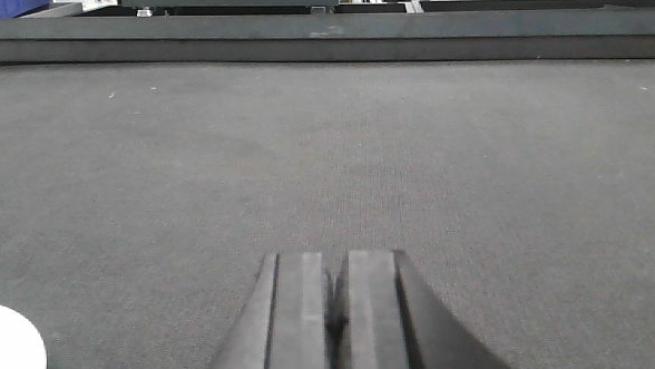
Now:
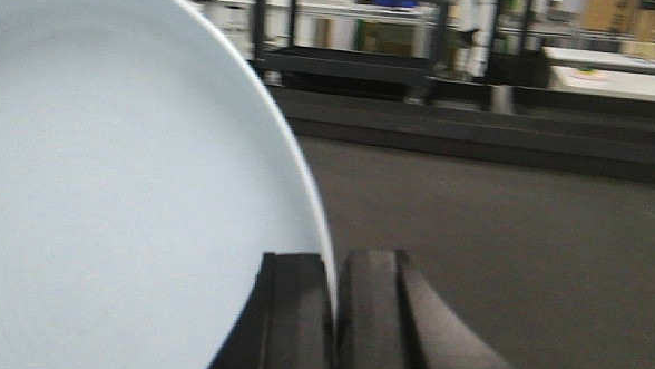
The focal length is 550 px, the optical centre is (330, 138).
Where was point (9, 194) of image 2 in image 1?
out of view
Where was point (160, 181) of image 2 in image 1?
out of view
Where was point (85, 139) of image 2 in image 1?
out of view
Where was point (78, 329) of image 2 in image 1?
out of view
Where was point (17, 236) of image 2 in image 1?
out of view
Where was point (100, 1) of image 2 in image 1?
out of view
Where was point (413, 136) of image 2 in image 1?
[327, 41]
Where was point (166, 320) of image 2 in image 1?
out of view
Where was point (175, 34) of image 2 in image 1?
out of view
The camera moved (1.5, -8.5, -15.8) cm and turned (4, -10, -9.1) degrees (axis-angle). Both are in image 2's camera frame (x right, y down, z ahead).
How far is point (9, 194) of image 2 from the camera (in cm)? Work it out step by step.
Same point in image 1: out of view, so can't triangulate
Depth ≈ 17.2 cm
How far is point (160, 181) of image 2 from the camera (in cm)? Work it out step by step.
Same point in image 1: out of view, so can't triangulate
Depth ≈ 16.0 cm
